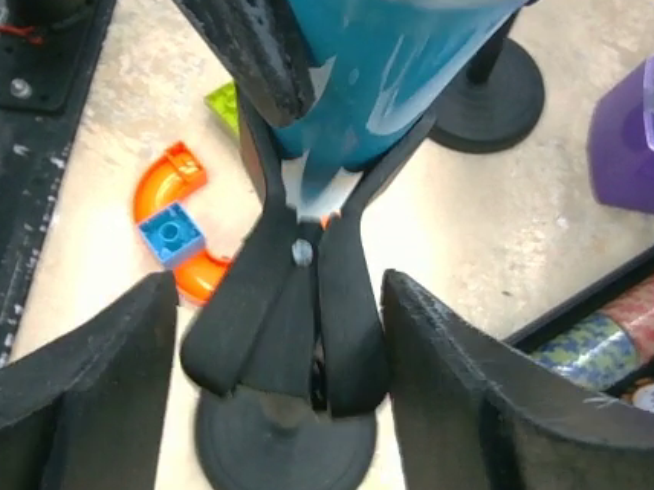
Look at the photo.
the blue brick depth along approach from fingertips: 7.8 inches
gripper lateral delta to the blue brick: 2.7 inches left
